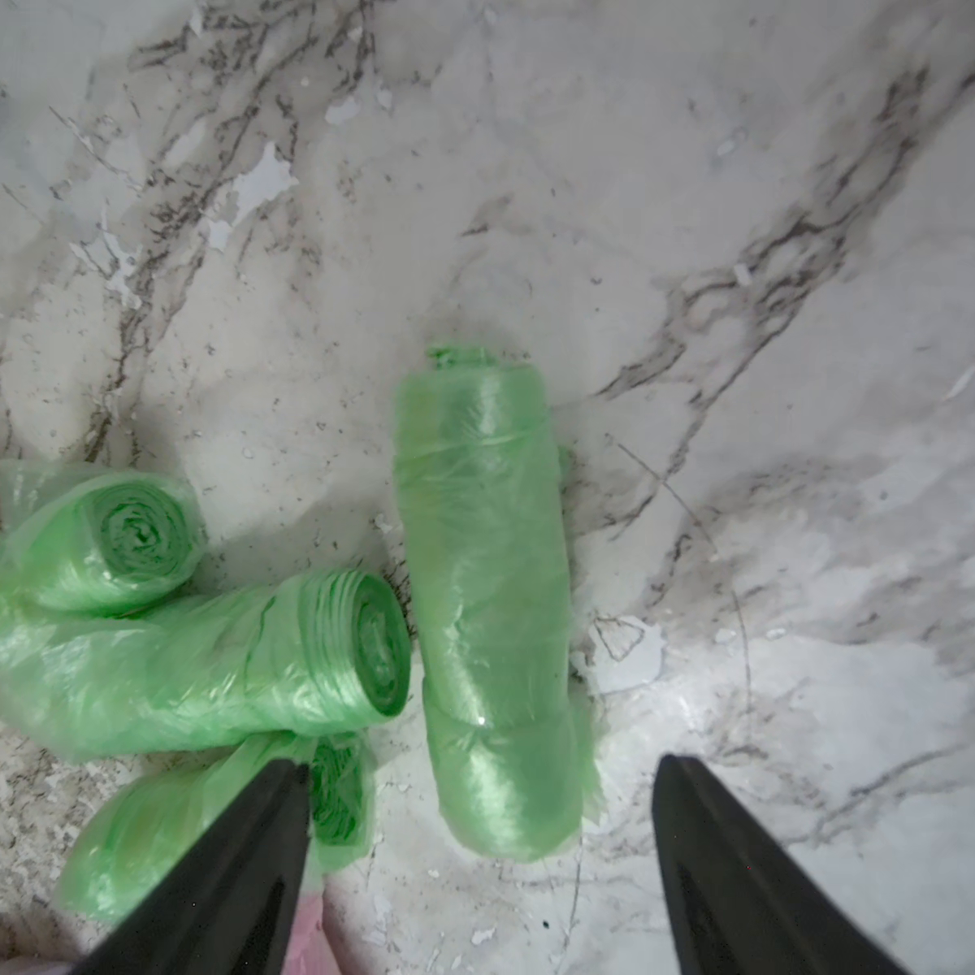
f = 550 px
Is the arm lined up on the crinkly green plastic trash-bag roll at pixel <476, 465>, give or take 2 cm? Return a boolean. false
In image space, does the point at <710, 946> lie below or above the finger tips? below
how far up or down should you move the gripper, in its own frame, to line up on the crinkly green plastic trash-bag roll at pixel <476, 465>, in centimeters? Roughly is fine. up 4 cm
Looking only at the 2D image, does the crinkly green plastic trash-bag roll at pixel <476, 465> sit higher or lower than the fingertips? higher
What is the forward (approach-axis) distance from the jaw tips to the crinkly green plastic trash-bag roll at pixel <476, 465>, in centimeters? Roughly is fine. 4 cm
